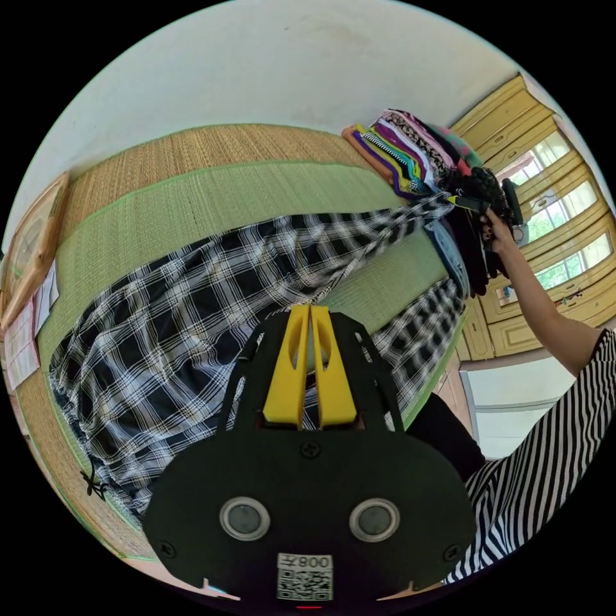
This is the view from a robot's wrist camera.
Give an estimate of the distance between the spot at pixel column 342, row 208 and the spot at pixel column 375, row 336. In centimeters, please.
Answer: 27.9 centimeters
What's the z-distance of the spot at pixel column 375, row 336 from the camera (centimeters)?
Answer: 29.2 centimeters
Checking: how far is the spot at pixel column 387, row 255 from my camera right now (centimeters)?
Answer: 37.0 centimeters
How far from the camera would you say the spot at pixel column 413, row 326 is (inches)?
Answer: 13.1 inches
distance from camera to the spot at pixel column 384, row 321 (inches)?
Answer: 12.3 inches
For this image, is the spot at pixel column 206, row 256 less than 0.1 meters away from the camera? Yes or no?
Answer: no
